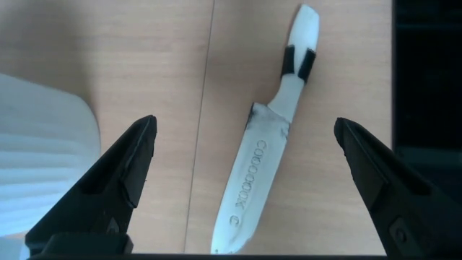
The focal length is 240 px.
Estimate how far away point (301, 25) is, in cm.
23.9
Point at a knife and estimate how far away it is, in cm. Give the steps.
Position in the image: (266, 162)
Opposite edges: (246, 125), (287, 138)
Apparent span = sqrt((287 - 246)^2 + (138 - 125)^2) = 43 px
Real span: about 4.1 cm
Depth = focal length * real span / apparent span = 240 * 4.1 / 43 = 22.9 cm
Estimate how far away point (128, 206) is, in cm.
9.1
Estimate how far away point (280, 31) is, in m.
0.25
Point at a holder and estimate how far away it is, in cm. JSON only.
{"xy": [36, 166], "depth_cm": 22.0}
